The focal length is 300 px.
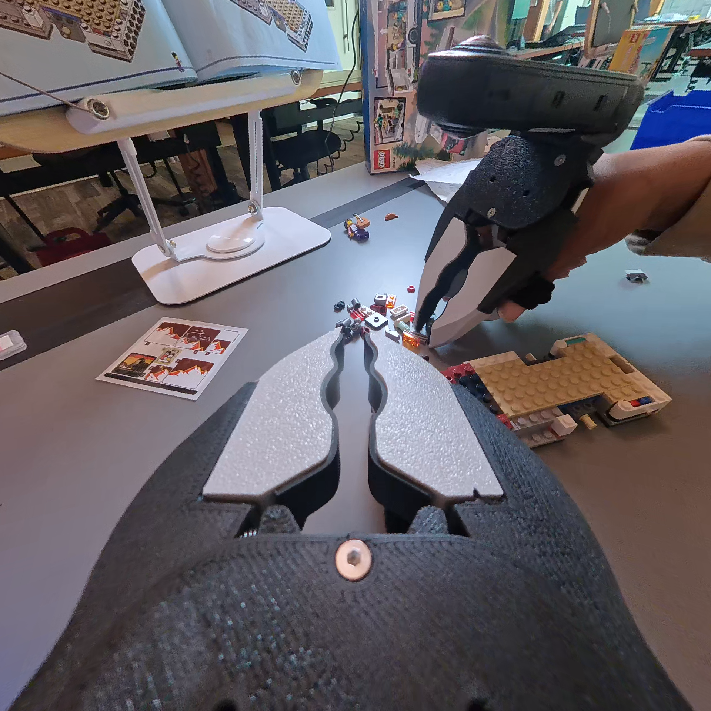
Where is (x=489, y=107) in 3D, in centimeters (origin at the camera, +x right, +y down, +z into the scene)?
(6.0, -11.1, 13.4)

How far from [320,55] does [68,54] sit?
227 millimetres

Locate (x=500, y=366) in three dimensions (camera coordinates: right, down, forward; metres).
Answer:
(0.102, 0.008, 0.209)

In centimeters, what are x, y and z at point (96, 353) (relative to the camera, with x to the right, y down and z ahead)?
(-23.6, -0.2, 27.1)

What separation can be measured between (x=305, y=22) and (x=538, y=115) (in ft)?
0.981

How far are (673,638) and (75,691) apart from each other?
210 mm

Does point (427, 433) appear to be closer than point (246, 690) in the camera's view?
No

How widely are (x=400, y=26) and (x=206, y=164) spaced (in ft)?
5.939

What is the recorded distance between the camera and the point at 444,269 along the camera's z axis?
235mm

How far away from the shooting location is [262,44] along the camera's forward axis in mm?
262

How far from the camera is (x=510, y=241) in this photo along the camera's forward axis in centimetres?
19.1

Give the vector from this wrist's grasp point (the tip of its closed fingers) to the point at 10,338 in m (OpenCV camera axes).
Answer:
(-0.332, -0.007, 0.144)

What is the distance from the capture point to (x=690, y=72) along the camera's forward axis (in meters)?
2.305

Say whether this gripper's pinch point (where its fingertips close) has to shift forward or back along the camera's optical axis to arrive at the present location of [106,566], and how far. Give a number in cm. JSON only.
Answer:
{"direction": "back", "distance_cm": 9.2}

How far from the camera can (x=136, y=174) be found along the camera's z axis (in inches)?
11.14

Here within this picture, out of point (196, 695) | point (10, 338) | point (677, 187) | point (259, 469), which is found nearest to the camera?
point (196, 695)

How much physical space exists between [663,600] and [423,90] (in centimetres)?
26.5

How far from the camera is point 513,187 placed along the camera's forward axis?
0.615 ft

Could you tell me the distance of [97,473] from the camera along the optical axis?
0.194 m

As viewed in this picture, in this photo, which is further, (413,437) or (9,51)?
(9,51)

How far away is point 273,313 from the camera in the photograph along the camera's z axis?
29.7 cm

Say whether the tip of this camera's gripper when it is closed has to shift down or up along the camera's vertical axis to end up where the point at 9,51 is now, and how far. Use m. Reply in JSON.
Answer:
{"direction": "up", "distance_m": 0.174}

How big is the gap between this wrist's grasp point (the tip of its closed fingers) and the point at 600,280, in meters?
0.305

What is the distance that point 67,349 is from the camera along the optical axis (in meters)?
0.278

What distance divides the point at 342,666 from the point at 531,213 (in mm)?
214

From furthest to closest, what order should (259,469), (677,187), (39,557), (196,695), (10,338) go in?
(10,338) > (677,187) > (39,557) > (259,469) > (196,695)

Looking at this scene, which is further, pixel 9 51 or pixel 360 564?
pixel 9 51
